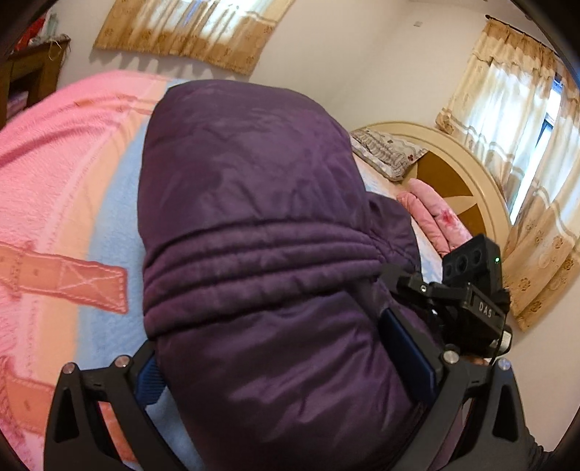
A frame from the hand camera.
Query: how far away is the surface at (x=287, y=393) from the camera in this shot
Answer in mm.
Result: About 63 mm.
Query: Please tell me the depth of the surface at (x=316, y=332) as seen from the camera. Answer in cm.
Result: About 7.8 cm.
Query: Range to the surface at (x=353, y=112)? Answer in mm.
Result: About 1880 mm.
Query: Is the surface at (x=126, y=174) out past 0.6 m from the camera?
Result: Nope.
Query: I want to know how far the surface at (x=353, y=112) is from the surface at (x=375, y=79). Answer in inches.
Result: About 16.8 in.
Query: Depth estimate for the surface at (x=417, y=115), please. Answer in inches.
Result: About 53.5 in.
